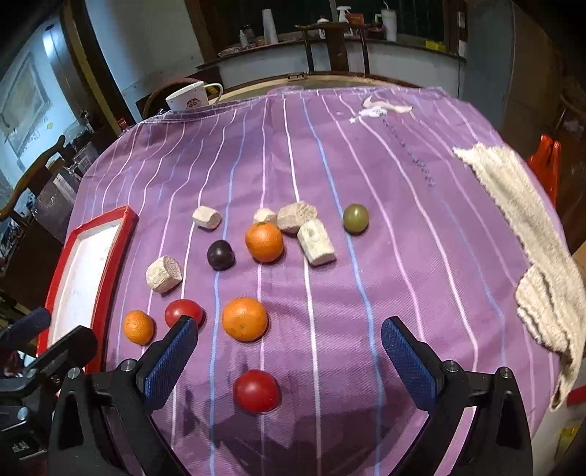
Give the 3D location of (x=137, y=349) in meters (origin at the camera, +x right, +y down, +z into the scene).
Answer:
(-0.157, 0.100, 0.177)

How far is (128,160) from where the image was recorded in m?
0.39

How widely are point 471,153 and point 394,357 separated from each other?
14.35 inches

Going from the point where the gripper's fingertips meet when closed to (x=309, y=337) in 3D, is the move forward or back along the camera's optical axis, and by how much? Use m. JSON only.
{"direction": "forward", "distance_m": 0.034}

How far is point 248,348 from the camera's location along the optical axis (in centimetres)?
16.7

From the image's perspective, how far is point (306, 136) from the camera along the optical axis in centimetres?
31.7

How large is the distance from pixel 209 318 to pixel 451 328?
0.690 ft

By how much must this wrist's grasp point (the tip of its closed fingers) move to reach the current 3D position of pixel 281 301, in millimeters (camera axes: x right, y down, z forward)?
(-7, 3, 52)

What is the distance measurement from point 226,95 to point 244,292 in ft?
2.38

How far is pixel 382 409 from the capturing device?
0.12 meters

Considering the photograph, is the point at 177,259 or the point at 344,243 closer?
the point at 344,243

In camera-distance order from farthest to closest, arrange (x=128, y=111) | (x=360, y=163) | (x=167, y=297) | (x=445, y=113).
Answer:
1. (x=128, y=111)
2. (x=445, y=113)
3. (x=360, y=163)
4. (x=167, y=297)

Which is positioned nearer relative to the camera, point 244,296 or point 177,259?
point 244,296

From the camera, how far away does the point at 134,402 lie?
4.6cm

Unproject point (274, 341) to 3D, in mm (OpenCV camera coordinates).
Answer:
(-12, 70, 166)

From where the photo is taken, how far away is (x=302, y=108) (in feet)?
1.29

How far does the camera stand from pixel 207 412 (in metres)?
0.14

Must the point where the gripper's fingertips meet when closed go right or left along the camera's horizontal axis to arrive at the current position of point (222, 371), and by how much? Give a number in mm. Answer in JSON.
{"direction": "left", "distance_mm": 56}

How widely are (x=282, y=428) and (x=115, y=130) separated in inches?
76.21

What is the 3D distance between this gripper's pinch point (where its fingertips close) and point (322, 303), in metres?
0.05

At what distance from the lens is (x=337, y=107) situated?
379mm

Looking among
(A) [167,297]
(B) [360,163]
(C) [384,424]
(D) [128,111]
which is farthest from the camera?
(D) [128,111]

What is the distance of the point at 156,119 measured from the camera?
39.5 centimetres

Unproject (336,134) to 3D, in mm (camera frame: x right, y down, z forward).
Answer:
(74, -186, 313)

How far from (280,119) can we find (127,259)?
0.35 metres

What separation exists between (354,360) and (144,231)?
298 millimetres
